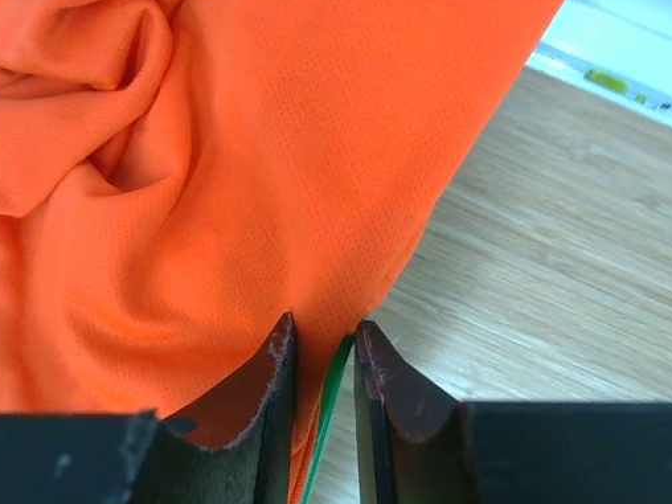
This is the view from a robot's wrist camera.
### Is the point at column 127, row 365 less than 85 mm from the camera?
No

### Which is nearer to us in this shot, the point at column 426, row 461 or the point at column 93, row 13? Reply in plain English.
The point at column 426, row 461 is in front.

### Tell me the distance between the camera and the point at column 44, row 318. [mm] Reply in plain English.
176 mm or so.

